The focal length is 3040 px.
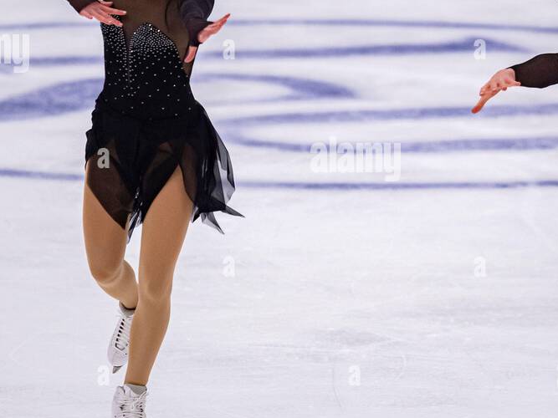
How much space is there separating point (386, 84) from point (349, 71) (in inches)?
17.7

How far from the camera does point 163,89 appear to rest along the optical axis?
7528mm

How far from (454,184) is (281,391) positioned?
4.08m

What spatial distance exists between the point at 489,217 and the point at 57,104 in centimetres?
321

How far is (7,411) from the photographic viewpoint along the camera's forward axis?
26.1ft

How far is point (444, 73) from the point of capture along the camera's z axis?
14.8m

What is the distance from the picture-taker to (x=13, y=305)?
9.81 m

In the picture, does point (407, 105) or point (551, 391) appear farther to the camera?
point (407, 105)

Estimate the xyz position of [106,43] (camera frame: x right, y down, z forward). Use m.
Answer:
(-0.43, -0.41, 7.62)

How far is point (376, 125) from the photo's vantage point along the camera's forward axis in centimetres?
1343

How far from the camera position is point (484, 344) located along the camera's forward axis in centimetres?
910

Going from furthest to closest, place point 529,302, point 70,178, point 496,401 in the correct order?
1. point 70,178
2. point 529,302
3. point 496,401

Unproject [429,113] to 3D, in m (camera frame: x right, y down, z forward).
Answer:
(0.69, -0.44, 13.89)

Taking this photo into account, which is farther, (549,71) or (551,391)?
(551,391)

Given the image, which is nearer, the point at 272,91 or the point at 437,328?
the point at 437,328

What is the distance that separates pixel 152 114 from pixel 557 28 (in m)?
8.09

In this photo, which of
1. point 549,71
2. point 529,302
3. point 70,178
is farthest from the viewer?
point 70,178

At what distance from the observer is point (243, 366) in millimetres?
8796

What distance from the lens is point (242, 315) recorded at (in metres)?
9.71

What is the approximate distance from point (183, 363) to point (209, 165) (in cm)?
132

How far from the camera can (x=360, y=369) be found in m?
8.74

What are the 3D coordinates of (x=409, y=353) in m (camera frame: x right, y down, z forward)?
(0.39, 0.43, 9.02)

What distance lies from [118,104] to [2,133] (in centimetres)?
601
